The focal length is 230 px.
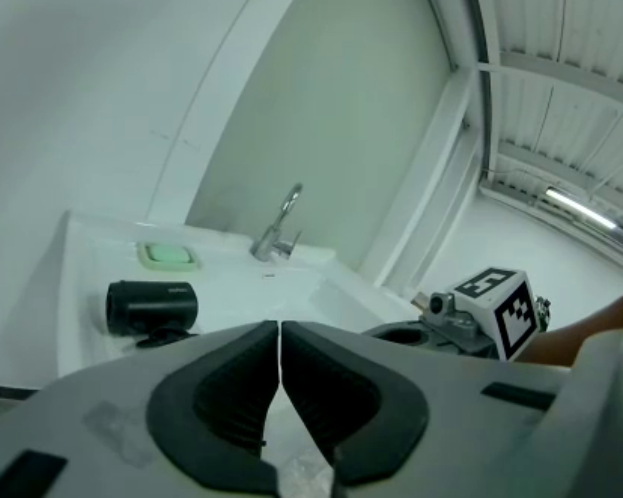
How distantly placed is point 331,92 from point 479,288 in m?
0.868

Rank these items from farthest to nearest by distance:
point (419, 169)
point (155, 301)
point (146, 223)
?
1. point (419, 169)
2. point (146, 223)
3. point (155, 301)

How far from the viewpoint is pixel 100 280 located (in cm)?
27.9

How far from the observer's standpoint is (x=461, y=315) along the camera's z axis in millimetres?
212

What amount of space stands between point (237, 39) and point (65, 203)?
0.507 m

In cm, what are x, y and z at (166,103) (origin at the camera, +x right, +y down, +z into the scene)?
(-28.1, -28.3, 32.9)

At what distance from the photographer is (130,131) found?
313 mm

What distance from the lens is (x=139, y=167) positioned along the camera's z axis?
14.29 inches

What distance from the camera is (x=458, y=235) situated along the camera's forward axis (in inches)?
155.53

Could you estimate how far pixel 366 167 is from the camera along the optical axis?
48.73 inches

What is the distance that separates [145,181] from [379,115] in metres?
1.161

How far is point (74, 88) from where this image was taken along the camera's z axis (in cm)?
19.7

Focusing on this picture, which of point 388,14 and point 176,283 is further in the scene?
point 388,14

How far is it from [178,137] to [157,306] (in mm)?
347

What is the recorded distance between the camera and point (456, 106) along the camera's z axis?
4.952 ft

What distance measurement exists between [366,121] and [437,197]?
188.0 cm

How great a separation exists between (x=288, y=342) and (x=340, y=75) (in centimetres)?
99.3

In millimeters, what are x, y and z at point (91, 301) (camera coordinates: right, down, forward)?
(-303, 89, 233)

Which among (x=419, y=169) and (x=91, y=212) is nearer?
(x=91, y=212)

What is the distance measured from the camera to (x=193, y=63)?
0.318 m

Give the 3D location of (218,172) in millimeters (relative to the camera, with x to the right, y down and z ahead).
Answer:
(-285, -236, 635)

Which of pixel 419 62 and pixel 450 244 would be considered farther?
pixel 450 244

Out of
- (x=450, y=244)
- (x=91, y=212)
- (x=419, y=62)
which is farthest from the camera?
(x=450, y=244)
